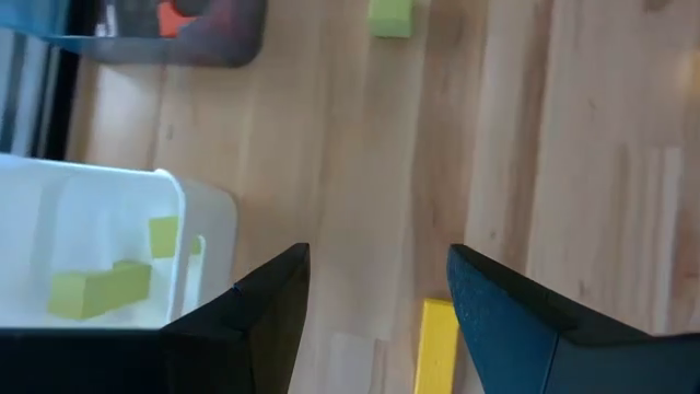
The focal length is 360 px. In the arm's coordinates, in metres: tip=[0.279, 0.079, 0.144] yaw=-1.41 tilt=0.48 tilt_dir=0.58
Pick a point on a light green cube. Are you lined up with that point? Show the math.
Light green cube: pixel (161, 224)
Spot straight below the gripper: (411, 243)
Error right in the image ≈ -0.185 m
Error up in the image ≈ 0.014 m
Image right, in the arm's axes = (cos(yaw), sin(yaw)) = (cos(-1.41), sin(-1.41)) = (0.160, -0.987)
Image up, in the arm's axes = (-sin(yaw), cos(yaw)) = (0.987, 0.160)
Move = error right * image right + error up * image up = -0.185 * (0.160, -0.987) + 0.014 * (0.987, 0.160) = (-0.016, 0.185) m
Target = tip + move = (0.279, 0.079) + (-0.016, 0.185) = (0.263, 0.264) m
Distance to move = sqrt((-0.016)^2 + 0.185^2) = 0.186 m
Lined up (within 0.02 m)? 0.186 >= 0.02, so no
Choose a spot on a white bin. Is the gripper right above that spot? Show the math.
White bin: pixel (79, 208)
Spot straight below the gripper: (411, 243)
Error right in the image ≈ -0.292 m
Error up in the image ≈ 0.030 m
Image right, in the arm's axes = (cos(yaw), sin(yaw)) = (cos(-1.41), sin(-1.41)) = (0.160, -0.987)
Image up, in the arm's axes = (-sin(yaw), cos(yaw)) = (0.987, 0.160)
Move = error right * image right + error up * image up = -0.292 * (0.160, -0.987) + 0.030 * (0.987, 0.160) = (-0.017, 0.293) m
Target = tip + move = (0.279, 0.079) + (-0.017, 0.293) = (0.262, 0.372) m
Distance to move = sqrt((-0.017)^2 + 0.293^2) = 0.293 m
Lined up (within 0.02 m)? 0.293 >= 0.02, so no
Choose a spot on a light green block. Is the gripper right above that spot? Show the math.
Light green block: pixel (91, 293)
Spot straight below the gripper: (411, 243)
Error right in the image ≈ -0.217 m
Error up in the image ≈ -0.035 m
Image right, in the arm's axes = (cos(yaw), sin(yaw)) = (cos(-1.41), sin(-1.41)) = (0.160, -0.987)
Image up, in the arm's axes = (-sin(yaw), cos(yaw)) = (0.987, 0.160)
Move = error right * image right + error up * image up = -0.217 * (0.160, -0.987) + (-0.035) * (0.987, 0.160) = (-0.069, 0.209) m
Target = tip + move = (0.279, 0.079) + (-0.069, 0.209) = (0.210, 0.288) m
Distance to move = sqrt((-0.069)^2 + 0.209^2) = 0.220 m
Lined up (within 0.02 m)? 0.220 >= 0.02, so no
